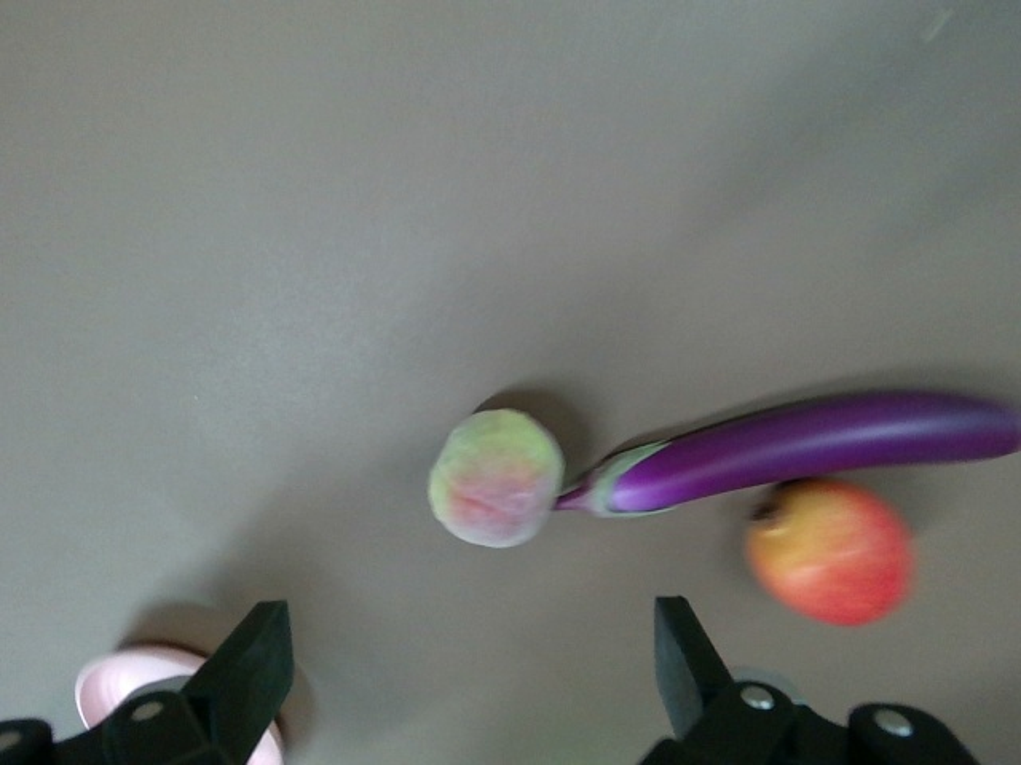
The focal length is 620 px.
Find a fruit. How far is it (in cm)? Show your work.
Position in the image: (827, 545)
Edge pixels: (801, 612), (862, 490)
Size in pixels = sqrt((862 - 801)^2 + (612 - 490)^2) = 136 px
Actual size: about 7.3 cm
Depth = focal length * actual size / size in pixels = 620 * 7.3 / 136 = 33.3 cm
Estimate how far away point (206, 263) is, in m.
0.38
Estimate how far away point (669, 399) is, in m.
0.36
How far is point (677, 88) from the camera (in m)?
0.30
